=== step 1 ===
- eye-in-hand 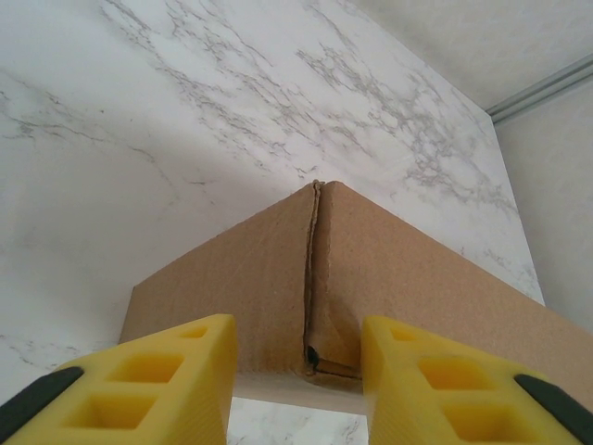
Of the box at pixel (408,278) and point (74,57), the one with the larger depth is point (74,57).
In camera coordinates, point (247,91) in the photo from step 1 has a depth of 32.5 centimeters.
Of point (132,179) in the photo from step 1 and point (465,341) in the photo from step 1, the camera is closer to point (465,341) in the photo from step 1.
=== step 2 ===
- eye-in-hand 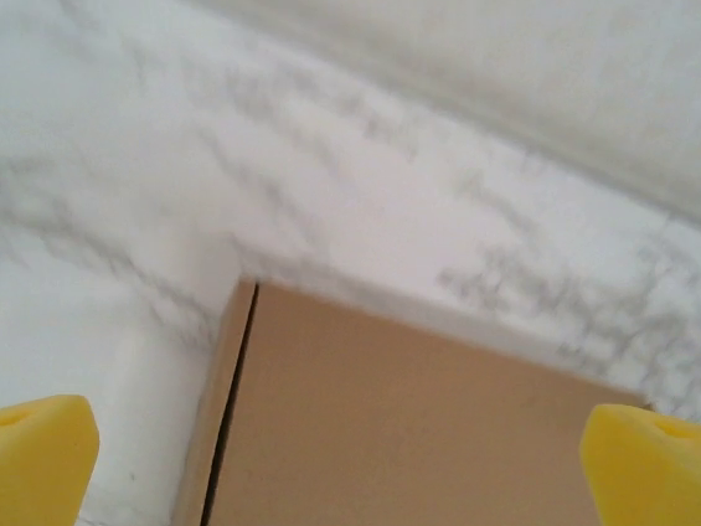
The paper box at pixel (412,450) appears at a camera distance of 23.7 centimeters.
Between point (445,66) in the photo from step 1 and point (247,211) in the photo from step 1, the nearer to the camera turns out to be point (247,211) in the photo from step 1.
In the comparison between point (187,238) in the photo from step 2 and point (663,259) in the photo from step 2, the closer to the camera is point (187,238) in the photo from step 2.
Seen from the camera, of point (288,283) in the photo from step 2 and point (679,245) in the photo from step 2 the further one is point (679,245) in the photo from step 2.
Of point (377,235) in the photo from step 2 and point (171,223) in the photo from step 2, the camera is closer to point (171,223) in the photo from step 2.
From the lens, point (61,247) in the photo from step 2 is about 25.3 centimeters away.
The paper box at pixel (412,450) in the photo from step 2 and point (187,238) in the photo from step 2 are 17.3 centimeters apart.
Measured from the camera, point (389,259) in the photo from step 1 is 11.3 centimeters away.
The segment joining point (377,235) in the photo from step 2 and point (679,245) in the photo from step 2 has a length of 37.4 centimeters.
